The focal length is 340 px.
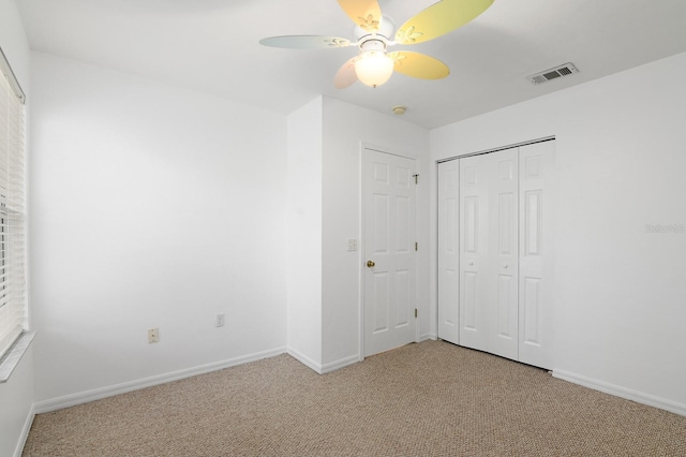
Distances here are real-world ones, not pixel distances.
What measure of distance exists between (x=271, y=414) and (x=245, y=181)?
1.96 m

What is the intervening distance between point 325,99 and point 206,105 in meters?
1.03

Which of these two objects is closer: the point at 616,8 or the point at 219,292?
the point at 616,8

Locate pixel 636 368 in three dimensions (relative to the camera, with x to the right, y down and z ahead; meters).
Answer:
(2.10, 1.00, 2.43)

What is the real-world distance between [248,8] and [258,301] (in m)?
2.39

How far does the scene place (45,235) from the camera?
231 centimetres

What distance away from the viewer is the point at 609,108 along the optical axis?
2588mm

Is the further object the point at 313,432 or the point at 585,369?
the point at 585,369

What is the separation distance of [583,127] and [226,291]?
3297 mm

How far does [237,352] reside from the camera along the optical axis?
3113 mm

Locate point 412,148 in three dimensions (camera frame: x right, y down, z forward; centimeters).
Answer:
(75, -87, 369)

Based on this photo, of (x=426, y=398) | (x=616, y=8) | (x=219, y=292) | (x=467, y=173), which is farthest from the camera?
(x=467, y=173)

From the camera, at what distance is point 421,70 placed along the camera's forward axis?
1852mm

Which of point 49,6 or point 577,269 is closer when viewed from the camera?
point 49,6

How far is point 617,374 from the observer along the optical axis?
98.9 inches

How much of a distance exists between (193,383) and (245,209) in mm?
1520

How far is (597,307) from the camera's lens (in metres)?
2.62

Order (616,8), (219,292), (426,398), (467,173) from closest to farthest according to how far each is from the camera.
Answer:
1. (616,8)
2. (426,398)
3. (219,292)
4. (467,173)

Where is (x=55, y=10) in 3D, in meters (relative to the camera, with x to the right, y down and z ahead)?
(-1.59, -1.20, 1.88)

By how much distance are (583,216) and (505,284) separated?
3.04ft

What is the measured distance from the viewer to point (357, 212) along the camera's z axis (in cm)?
321

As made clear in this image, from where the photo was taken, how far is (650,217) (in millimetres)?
2393

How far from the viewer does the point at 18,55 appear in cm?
196
